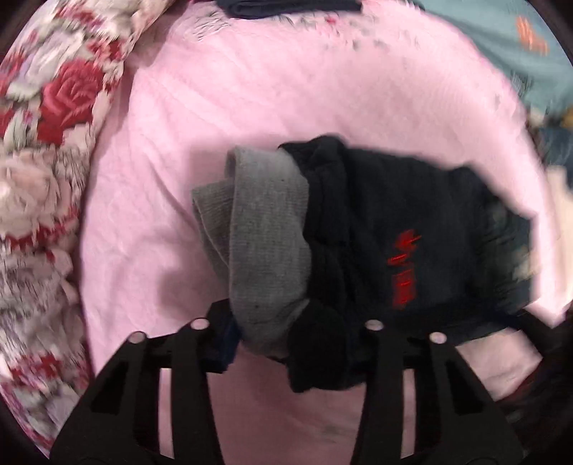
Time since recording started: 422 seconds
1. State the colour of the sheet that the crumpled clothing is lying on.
Pale pink
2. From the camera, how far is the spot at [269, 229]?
3.3 inches.
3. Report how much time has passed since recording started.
422 seconds have passed since recording started.
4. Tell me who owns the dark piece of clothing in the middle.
I can't tell who owns it from the photo.
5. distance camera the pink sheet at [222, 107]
6.2 inches.
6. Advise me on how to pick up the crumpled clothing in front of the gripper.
Pinch a raised fold of the fabric gently between the jaws, then lift it slowly so it doesn't slip or snag.
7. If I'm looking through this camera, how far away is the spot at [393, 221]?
5.2 inches.
